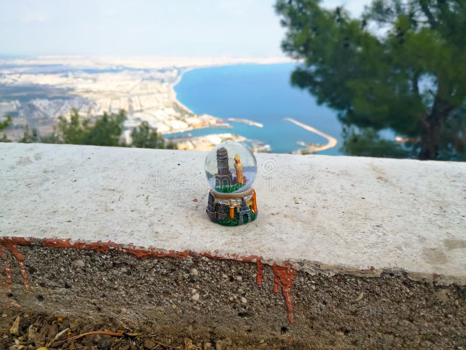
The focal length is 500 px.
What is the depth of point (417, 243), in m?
0.390
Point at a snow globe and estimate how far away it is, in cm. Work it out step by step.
Location: (231, 184)
Edge pixels: (229, 141), (233, 225)
Size in pixels = √((233 - 229)² + (225 - 141)²) = 84 px
Actual size ≈ 6.7 cm
Distance = focal length · actual size / size in pixels = 500 · 6.7 / 84 = 39.9 cm
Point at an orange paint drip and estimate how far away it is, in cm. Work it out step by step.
Location: (286, 285)
Edge pixels: (282, 266), (291, 322)
Size in pixels = √((291 - 282)² + (322 - 266)²) = 57 px
Actual size ≈ 4.3 cm
Distance = focal length · actual size / size in pixels = 500 · 4.3 / 57 = 37.7 cm
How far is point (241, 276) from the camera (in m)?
0.381
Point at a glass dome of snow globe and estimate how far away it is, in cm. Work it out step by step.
Location: (230, 168)
Edge pixels: (226, 193), (235, 141)
Size in pixels = √((235 - 226)² + (193 - 141)²) = 53 px
Actual size ≈ 4.2 cm
Distance = focal length · actual size / size in pixels = 500 · 4.2 / 53 = 39.6 cm
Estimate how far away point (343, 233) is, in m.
0.399
